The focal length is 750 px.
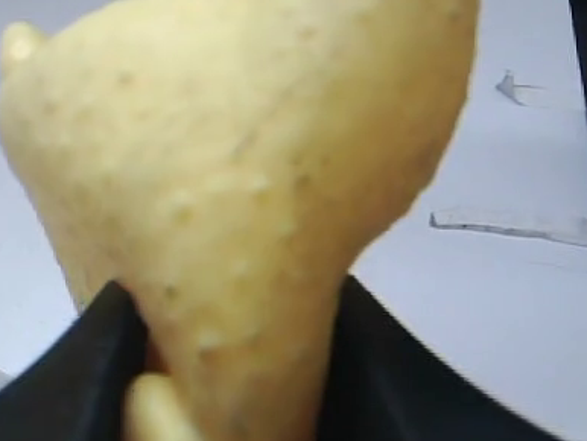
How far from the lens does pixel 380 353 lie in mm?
101

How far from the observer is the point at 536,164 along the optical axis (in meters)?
0.46

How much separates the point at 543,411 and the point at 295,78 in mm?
58

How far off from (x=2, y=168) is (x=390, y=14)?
1.327 feet

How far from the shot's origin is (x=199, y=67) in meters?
0.10

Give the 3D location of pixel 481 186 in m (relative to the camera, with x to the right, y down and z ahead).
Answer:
(0.109, -0.021, 0.452)

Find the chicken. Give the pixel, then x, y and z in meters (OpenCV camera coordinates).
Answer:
(256, 164), at (-0.005, -0.007, 0.094)

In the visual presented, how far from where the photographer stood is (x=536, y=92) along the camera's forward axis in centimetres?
50.5

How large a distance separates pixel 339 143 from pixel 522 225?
0.36 metres

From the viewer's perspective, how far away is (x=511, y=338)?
0.12 meters

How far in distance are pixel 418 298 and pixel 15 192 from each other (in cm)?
23.8

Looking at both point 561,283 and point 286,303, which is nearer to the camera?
point 286,303

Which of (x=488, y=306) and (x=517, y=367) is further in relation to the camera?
(x=488, y=306)

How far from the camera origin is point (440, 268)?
0.41 meters

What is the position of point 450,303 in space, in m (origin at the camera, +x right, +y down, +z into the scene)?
(0.080, 0.042, 0.401)

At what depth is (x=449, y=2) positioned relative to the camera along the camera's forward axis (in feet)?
0.30

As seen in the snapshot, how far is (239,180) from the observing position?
3.72 inches

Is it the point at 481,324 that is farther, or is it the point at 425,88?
the point at 481,324
